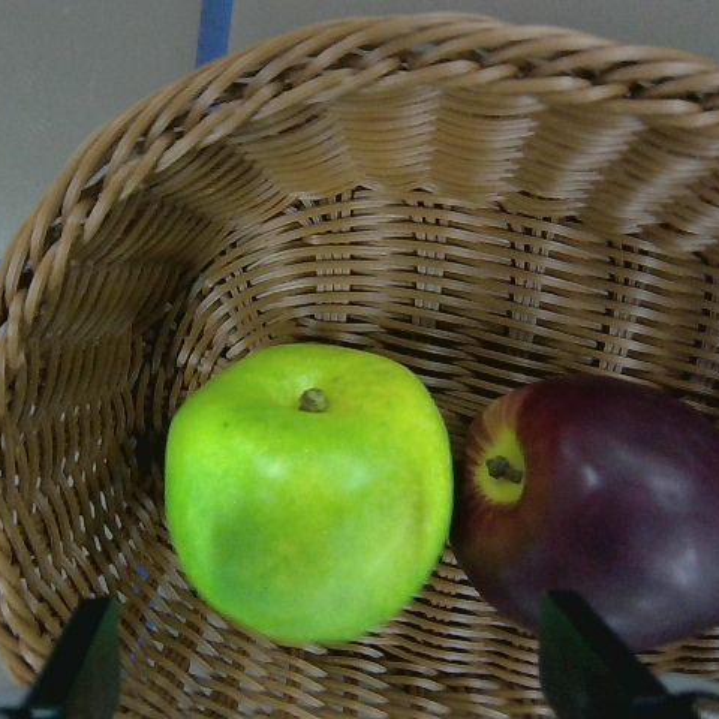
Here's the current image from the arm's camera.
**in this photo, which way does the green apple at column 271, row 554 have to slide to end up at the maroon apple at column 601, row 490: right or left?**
right

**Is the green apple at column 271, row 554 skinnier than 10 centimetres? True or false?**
True.

